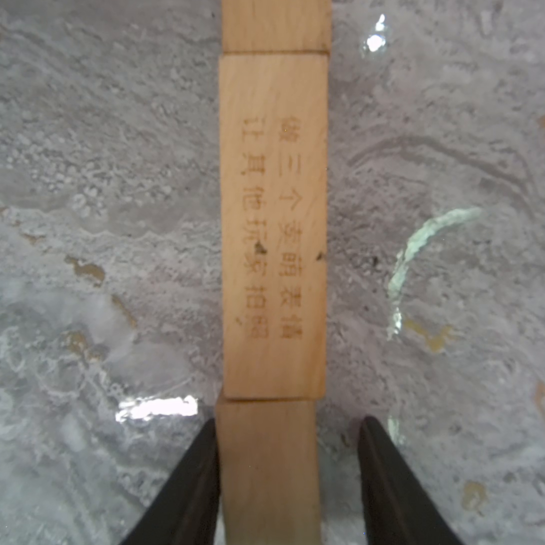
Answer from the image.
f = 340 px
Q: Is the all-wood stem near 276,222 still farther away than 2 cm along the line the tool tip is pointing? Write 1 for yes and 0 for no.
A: 0
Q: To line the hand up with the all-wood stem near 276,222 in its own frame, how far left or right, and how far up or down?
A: 0.3 cm left, 5.7 cm up
